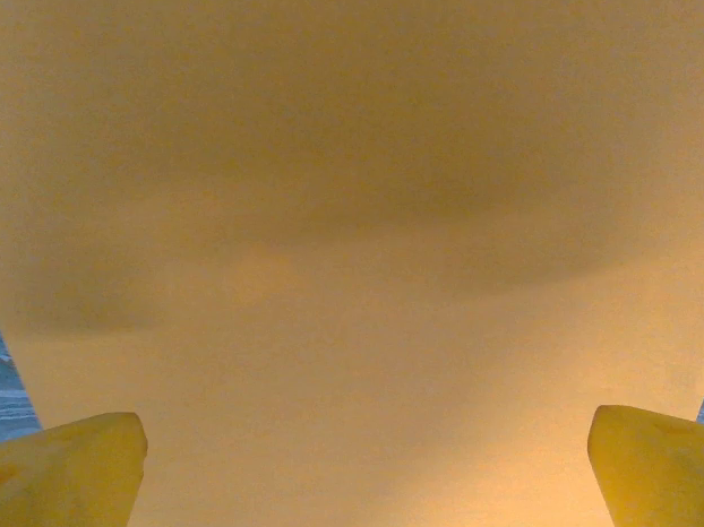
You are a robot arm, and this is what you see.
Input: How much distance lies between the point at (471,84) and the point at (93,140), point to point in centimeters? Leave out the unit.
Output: 8.2
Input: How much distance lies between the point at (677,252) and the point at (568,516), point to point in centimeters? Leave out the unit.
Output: 10.3
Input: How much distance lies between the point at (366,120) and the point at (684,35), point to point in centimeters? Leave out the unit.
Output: 7.1
